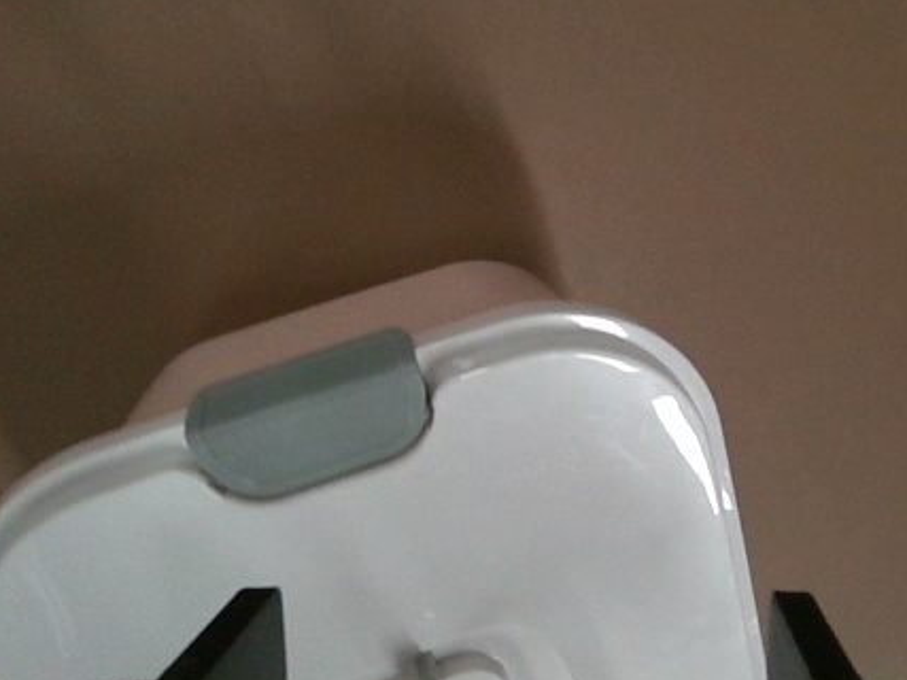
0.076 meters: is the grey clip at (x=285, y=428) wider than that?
No
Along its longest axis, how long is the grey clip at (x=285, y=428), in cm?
6.3 centimeters
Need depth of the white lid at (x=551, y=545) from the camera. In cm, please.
26.6 centimeters
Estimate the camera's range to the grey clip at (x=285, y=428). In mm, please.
224 millimeters
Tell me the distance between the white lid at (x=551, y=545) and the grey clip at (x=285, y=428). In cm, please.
9.3 centimeters
